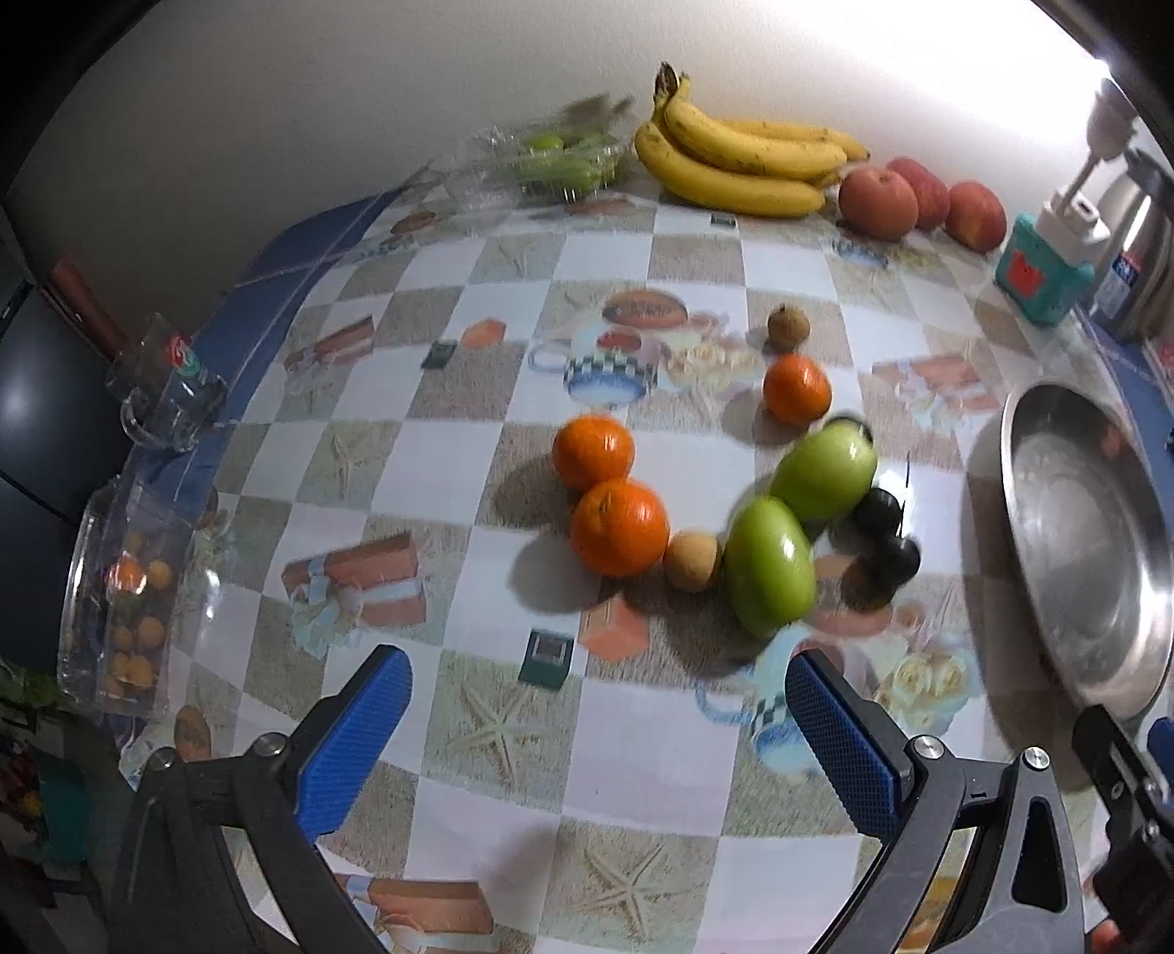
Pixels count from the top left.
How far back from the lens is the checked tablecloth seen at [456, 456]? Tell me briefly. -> Somewhere near 235 mm.
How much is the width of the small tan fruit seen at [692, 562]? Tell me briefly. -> Looks like 23 mm.
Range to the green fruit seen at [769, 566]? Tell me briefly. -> Looks like 158 mm.
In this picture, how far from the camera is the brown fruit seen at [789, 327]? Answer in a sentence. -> Its depth is about 221 mm.
